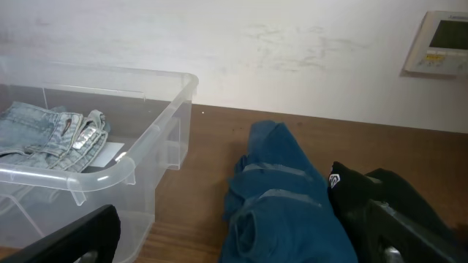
- Can you see if the container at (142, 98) is left of the fingertips? (yes/no)
- Yes
- Tell me the gap between the fingertips and the larger black garment at (381, 186).
- Around 28.8 centimetres
- How far is the teal garment at (287, 229) from the end effector fingertips?
- Around 12.5 centimetres
- how far ahead along the gripper direction is the container
- Around 33.6 centimetres
